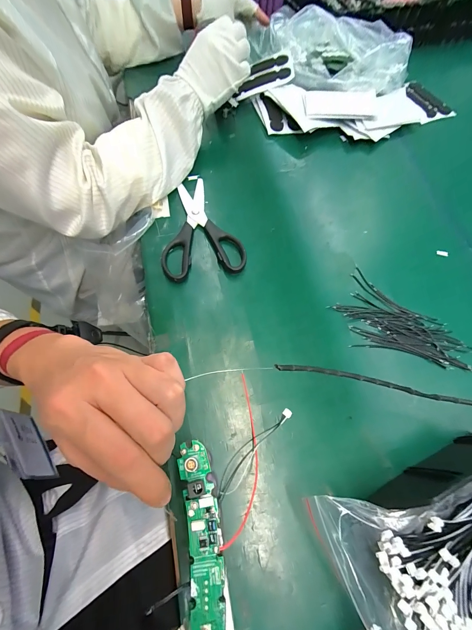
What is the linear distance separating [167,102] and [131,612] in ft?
2.147

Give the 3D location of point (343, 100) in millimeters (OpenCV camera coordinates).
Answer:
(186, -376, 524)

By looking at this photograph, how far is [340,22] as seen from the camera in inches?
20.66

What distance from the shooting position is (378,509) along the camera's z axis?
0.209m

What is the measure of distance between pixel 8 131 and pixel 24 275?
34.7 cm

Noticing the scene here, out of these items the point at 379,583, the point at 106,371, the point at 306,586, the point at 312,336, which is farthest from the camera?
the point at 312,336

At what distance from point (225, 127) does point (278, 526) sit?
0.599 m

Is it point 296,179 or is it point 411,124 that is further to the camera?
point 411,124

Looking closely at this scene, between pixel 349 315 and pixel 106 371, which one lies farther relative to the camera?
pixel 349 315

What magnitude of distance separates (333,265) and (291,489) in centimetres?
28.4

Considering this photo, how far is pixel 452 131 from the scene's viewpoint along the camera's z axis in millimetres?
538

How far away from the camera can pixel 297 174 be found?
46.6cm

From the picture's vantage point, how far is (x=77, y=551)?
0.983ft

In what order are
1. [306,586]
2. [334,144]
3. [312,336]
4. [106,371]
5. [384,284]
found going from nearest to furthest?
[106,371] < [306,586] < [312,336] < [384,284] < [334,144]

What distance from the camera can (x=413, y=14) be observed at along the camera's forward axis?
60.9 centimetres

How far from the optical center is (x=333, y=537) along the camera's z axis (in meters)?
0.210

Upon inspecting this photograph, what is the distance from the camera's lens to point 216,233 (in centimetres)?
38.9

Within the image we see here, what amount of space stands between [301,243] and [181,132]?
242mm

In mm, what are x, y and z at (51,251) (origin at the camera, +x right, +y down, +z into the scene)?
(-368, -123, 515)

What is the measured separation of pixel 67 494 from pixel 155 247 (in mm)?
355

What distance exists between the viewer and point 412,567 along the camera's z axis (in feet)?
0.618

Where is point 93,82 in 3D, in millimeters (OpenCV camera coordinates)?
(-233, -370, 446)

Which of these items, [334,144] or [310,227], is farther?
[334,144]
